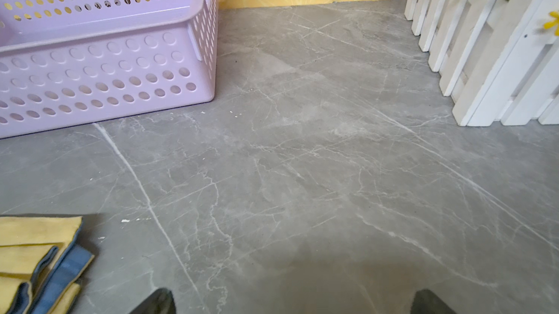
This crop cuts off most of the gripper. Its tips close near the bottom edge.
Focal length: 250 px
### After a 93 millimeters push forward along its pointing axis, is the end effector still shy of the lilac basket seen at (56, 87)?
Yep

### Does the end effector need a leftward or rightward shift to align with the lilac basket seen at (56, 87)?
My answer: left.

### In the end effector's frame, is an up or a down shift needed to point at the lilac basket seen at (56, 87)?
You'd move up.

